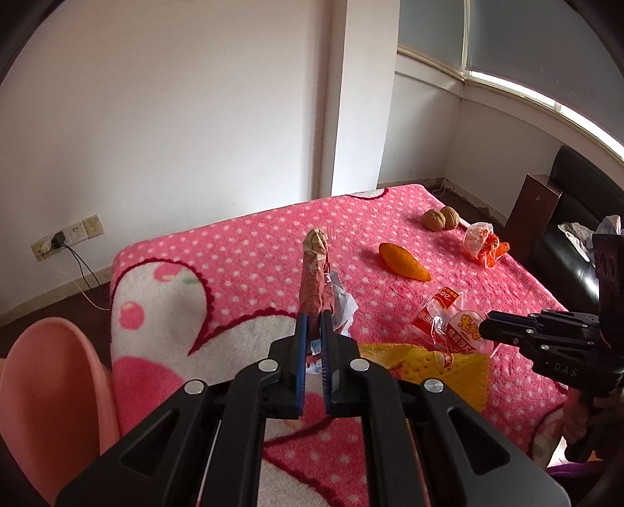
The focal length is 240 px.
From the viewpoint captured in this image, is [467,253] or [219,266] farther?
[467,253]

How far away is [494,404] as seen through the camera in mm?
134

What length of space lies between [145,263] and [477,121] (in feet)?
6.598

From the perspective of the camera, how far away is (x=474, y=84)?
42.88 inches

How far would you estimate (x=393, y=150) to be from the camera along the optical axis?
4.312 feet

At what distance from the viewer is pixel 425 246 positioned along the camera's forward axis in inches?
11.85

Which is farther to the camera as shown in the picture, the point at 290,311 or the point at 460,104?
the point at 460,104

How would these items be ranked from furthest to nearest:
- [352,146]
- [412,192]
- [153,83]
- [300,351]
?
[352,146]
[153,83]
[412,192]
[300,351]

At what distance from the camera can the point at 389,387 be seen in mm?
65

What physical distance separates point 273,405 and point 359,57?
3.330ft

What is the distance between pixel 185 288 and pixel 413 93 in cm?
152.1

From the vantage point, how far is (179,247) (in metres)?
0.250

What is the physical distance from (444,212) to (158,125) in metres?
0.862

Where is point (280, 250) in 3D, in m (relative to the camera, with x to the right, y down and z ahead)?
(-0.037, -0.008, 0.273)

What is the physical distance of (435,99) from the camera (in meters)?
1.177

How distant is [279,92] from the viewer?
2.417 feet

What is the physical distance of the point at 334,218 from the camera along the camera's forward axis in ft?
1.063

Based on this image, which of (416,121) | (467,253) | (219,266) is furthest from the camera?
(416,121)

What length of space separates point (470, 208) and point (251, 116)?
166.5cm

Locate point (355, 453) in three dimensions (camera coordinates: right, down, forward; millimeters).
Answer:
(29, 132, 120)

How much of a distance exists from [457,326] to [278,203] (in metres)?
0.975

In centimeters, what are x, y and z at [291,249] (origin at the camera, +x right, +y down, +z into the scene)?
(-2.5, -1.0, 27.6)

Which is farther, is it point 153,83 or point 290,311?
point 153,83
